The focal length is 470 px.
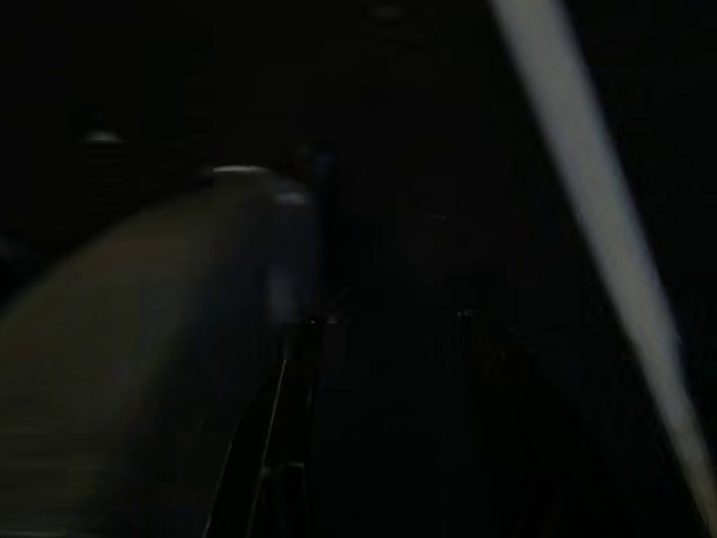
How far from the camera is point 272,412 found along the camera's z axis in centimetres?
7.4

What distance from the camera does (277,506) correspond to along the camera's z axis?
2.63 inches

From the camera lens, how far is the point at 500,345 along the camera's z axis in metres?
0.09

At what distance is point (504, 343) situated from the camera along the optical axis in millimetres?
93
